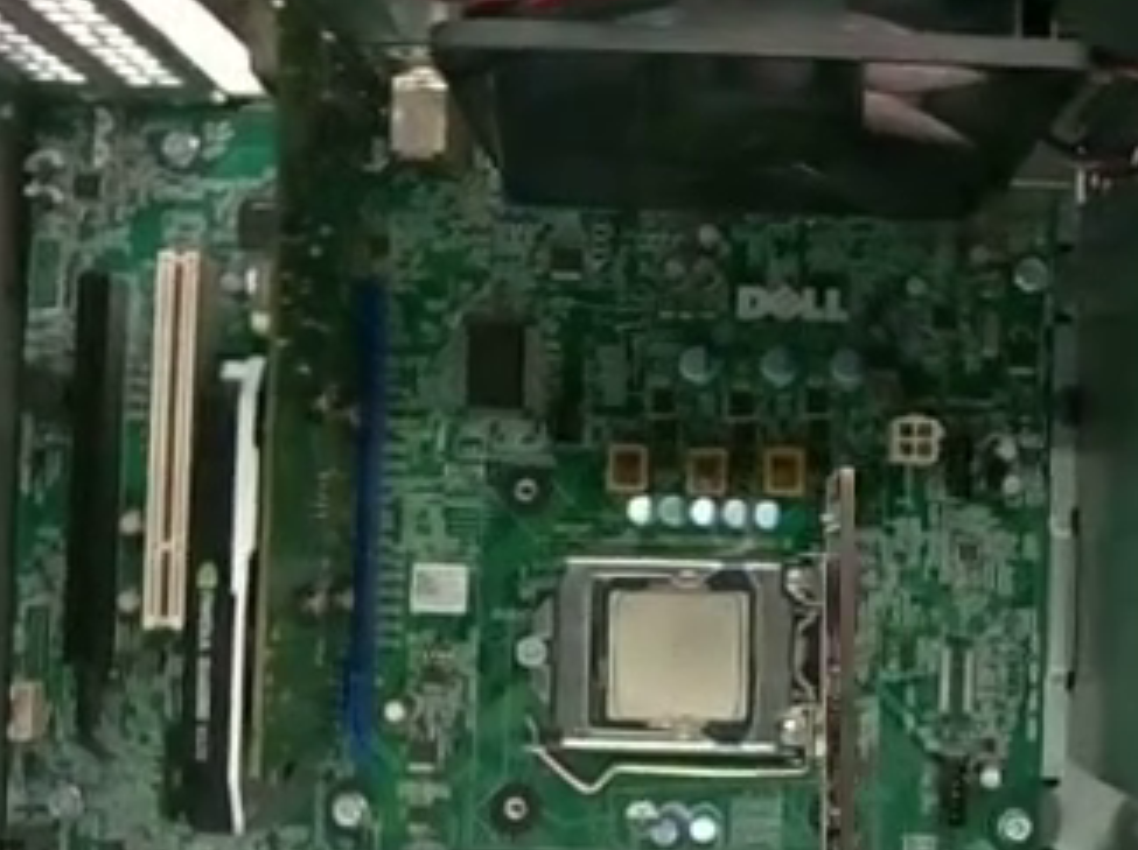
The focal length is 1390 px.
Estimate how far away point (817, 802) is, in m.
0.331
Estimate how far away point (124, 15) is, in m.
0.273
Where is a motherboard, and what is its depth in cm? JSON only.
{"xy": [418, 704], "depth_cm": 32.8}
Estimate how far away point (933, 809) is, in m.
0.332
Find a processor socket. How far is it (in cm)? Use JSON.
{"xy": [681, 659], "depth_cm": 32.5}
